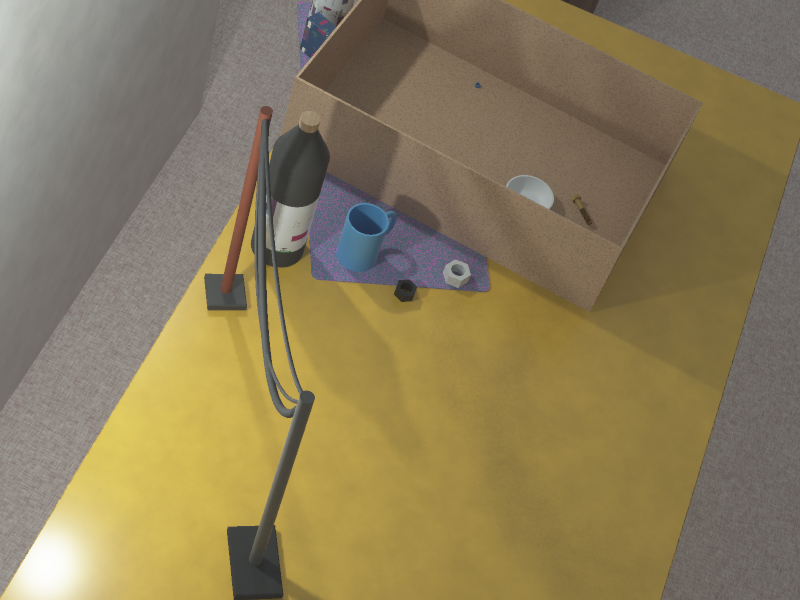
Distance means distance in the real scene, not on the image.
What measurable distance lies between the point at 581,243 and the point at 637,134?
409 mm

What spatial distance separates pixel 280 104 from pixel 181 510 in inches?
66.91

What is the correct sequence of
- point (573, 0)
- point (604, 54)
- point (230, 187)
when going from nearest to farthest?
1. point (604, 54)
2. point (230, 187)
3. point (573, 0)

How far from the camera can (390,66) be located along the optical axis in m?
3.01

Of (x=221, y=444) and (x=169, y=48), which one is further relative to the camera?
(x=169, y=48)

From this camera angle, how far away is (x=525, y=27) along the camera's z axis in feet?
9.66

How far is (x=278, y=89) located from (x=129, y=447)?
166.8 cm

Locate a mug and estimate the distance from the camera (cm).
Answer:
(363, 236), 264.4 cm

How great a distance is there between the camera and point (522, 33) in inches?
116.43

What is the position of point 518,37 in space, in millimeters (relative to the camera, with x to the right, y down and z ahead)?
(212, -469, 2968)

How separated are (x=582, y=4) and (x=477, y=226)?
5.046 ft

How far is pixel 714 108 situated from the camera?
314.2 cm

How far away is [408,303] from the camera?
8.869ft

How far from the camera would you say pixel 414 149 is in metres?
2.70

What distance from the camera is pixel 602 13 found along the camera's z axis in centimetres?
435.1

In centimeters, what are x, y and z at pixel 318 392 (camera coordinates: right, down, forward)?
(-12.6, 14.3, 256.1)

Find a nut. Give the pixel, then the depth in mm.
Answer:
(406,286), 2711 mm

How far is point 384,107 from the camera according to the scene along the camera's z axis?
2.95 meters

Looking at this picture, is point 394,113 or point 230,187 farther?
point 230,187
